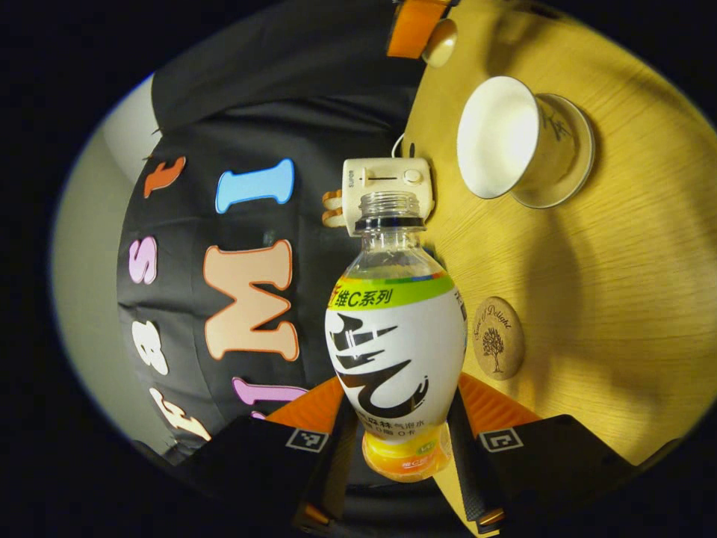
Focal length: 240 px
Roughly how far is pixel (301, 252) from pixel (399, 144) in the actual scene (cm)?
About 44.8 centimeters
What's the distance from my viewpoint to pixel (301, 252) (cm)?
About 57.2 centimeters
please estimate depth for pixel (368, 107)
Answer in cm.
About 64.1 centimeters
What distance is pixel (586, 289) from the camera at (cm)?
About 8.7 centimeters
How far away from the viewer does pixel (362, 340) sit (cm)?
About 7.2 centimeters
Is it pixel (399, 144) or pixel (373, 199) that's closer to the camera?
Pixel (373, 199)
